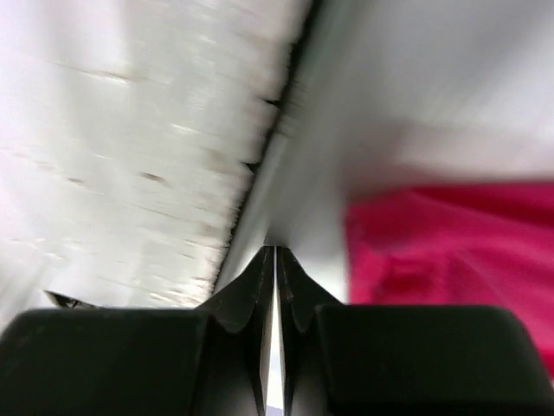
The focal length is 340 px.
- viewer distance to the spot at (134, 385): 1.2 inches
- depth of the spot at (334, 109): 3.5 inches
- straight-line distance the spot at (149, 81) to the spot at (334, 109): 2.0 inches
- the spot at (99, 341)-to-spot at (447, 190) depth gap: 2.7 inches
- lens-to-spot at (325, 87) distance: 3.3 inches
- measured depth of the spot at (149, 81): 3.6 inches
